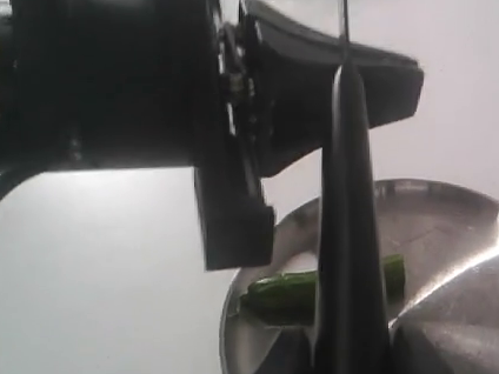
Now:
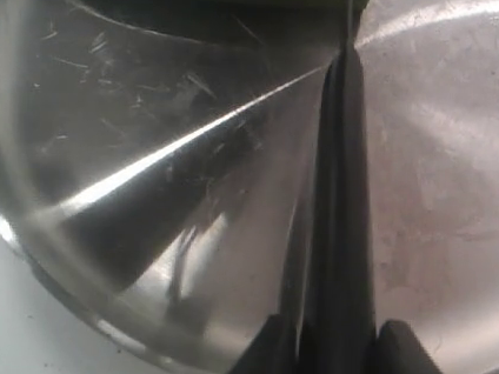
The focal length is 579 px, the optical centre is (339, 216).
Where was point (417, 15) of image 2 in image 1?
[433, 280]
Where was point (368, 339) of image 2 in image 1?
on the gripper
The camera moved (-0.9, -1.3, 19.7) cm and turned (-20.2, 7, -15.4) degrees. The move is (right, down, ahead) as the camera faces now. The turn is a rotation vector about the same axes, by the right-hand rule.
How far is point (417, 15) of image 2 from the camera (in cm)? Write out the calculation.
In image 1: (433, 280)
Lens distortion: small
Without the rotation = (433, 280) rotated by (20.2, -7, 15.4) degrees = (370, 89)
Parallax in y = 89 - 15 = 74 px
Pixels from centre = 89 - 216 = -127 px
Depth = (focal length * move down - pixels from centre * move ahead) / parallax = (579 * (-1.3) - (-127) * 19.7) / 74 = (-752.7 - (-2501.9)) / 74 = 1749.2 / 74 = 23.6 cm
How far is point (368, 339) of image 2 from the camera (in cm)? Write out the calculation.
In image 1: it moves with the camera, so can't triangulate
Estimated depth: about 10.5 cm
